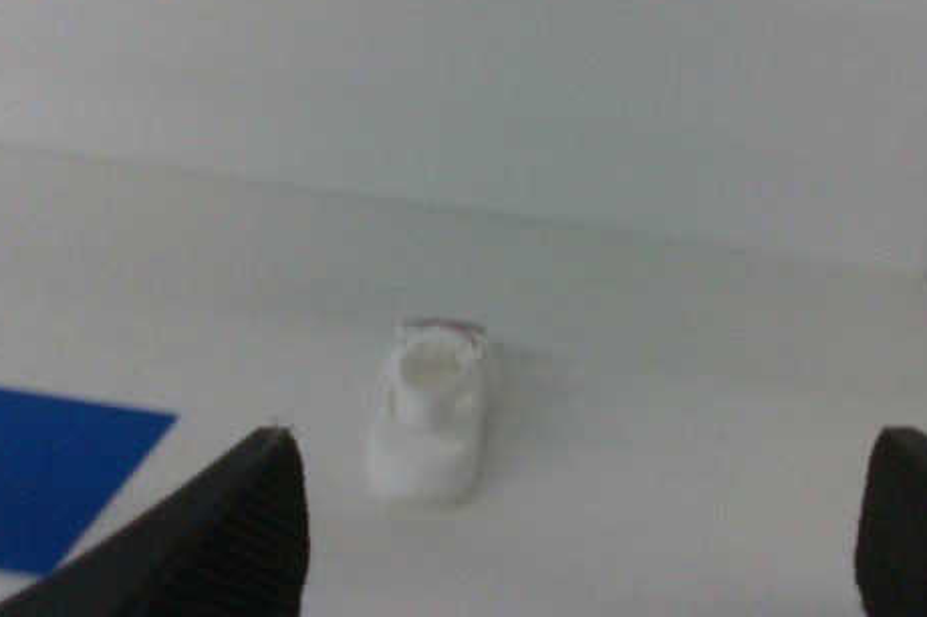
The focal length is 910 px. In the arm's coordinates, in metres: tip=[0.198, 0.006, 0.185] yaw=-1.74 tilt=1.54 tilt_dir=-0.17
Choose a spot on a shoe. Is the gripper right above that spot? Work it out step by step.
Shoe: at (428, 414)
Spot straight below the gripper: below the image
Gap right in the image: about -0.040 m
Gap up in the image: about 0.223 m
Image right, in the arm's axes = (cos(yaw), sin(yaw)) = (cos(-1.74), sin(-1.74)) = (-0.168, -0.986)
Image up, in the arm's axes = (-sin(yaw), cos(yaw)) = (0.986, -0.168)
Move = gap right * image right + gap up * image up = -0.040 * (-0.168, -0.986) + 0.223 * (0.986, -0.168) = (0.227, 0.002) m
Goal = tip + move = (0.198, 0.006) + (0.227, 0.002) = (0.425, 0.008) m
Distance to move = sqrt(0.227^2 + 0.002^2) = 0.227 m
Lined up (within 0.02 m)? 0.227 >= 0.02, so no
